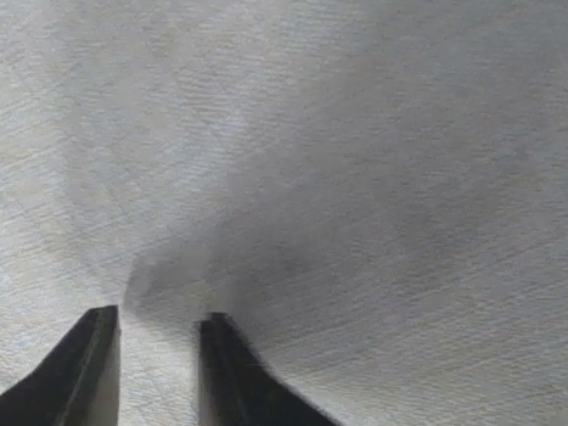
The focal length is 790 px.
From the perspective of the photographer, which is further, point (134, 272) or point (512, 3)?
point (134, 272)

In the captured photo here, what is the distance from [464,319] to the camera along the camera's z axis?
143 millimetres

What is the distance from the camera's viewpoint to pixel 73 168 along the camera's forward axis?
0.144m

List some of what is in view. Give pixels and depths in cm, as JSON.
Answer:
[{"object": "napkin", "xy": [485, 74], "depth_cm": 12.1}]

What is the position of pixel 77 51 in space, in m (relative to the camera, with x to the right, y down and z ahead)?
(-0.036, -0.028, 0.133)

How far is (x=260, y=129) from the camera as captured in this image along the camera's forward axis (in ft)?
0.436

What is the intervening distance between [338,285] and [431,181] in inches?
1.04

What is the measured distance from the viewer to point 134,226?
0.148m

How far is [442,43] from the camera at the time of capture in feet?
0.394

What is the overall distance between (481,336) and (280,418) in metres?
0.063

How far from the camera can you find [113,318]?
13.9cm

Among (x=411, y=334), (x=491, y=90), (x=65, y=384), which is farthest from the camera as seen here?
(x=411, y=334)

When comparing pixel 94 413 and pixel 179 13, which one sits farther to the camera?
pixel 179 13

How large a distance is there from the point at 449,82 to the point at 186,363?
0.078 meters

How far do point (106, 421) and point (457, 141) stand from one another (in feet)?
0.232

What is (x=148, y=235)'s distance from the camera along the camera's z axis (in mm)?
148

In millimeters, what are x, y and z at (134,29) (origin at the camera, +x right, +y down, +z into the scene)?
(-25, -30, 129)

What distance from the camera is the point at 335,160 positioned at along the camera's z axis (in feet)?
0.436
